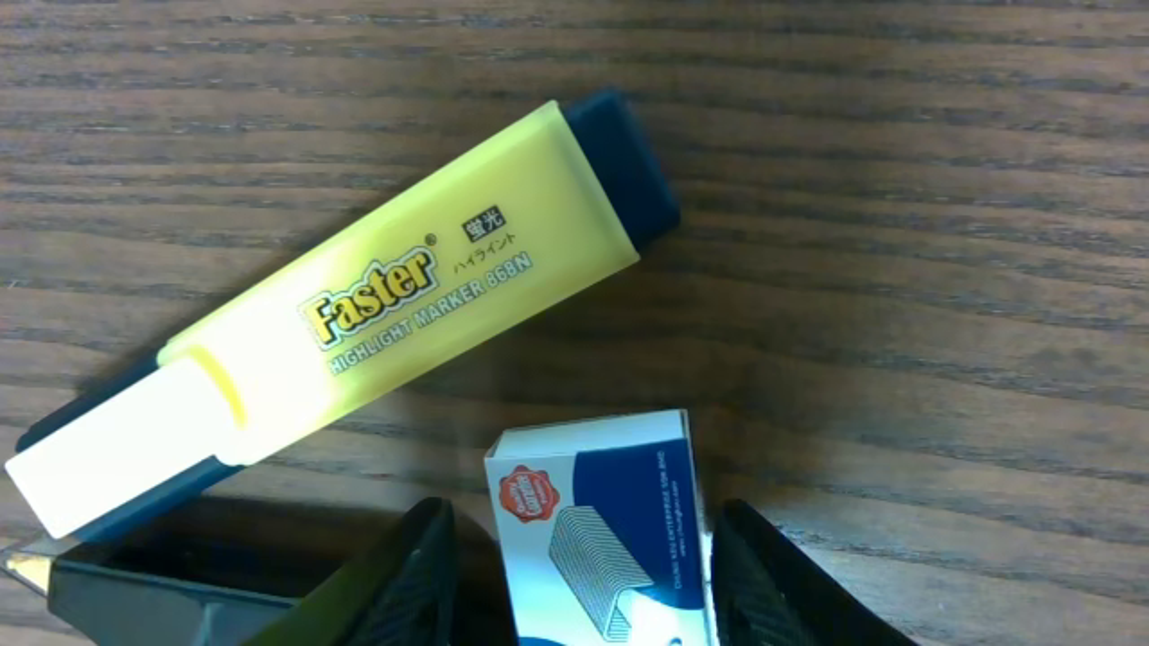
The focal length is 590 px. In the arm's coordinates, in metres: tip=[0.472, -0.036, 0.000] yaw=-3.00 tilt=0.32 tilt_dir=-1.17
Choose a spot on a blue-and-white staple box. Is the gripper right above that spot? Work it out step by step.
Blue-and-white staple box: at (596, 523)
Going straight down, the gripper lands at: (573, 529)
Gap right in the image ≈ 0.005 m
Gap up in the image ≈ 0.005 m
Image right, in the arm's axes = (cos(yaw), sin(yaw)) = (cos(-3.00), sin(-3.00)) = (-0.990, -0.141)
Image up, in the arm's axes = (-sin(yaw), cos(yaw)) = (0.141, -0.990)
Move = gap right * image right + gap up * image up = 0.005 * (-0.990, -0.141) + 0.005 * (0.141, -0.990) = (-0.004, -0.006) m
Target = tip + move = (0.472, -0.036) + (-0.004, -0.006) = (0.468, -0.042) m
Length of the move = sqrt((-0.004)^2 + (-0.006)^2) = 0.007 m
Lined up (within 0.02 m)? 0.007 < 0.02, so yes
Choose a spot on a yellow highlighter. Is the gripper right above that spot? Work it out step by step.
Yellow highlighter: at (361, 305)
Going straight down, the gripper lands at: (573, 529)
Gap right in the image ≈ -0.030 m
Gap up in the image ≈ 0.038 m
Image right, in the arm's axes = (cos(yaw), sin(yaw)) = (cos(-3.00), sin(-3.00)) = (-0.990, -0.141)
Image up, in the arm's axes = (-sin(yaw), cos(yaw)) = (0.141, -0.990)
Move = gap right * image right + gap up * image up = -0.030 * (-0.990, -0.141) + 0.038 * (0.141, -0.990) = (0.035, -0.033) m
Target = tip + move = (0.472, -0.036) + (0.035, -0.033) = (0.507, -0.069) m
Length of the move = sqrt(0.035^2 + (-0.033)^2) = 0.048 m
Lined up (within 0.02 m)? 0.048 >= 0.02, so no
